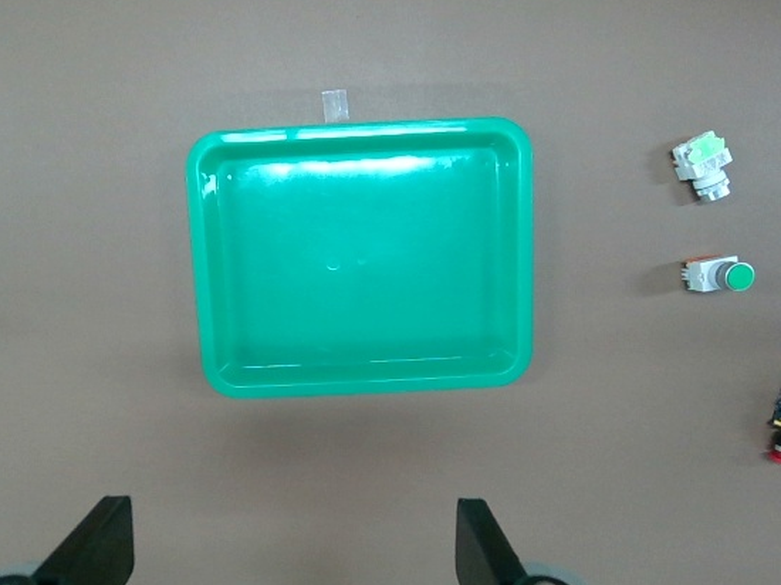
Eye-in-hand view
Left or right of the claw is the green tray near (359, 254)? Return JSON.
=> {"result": "right"}
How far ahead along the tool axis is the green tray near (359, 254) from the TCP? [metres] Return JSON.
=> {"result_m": 0.409}
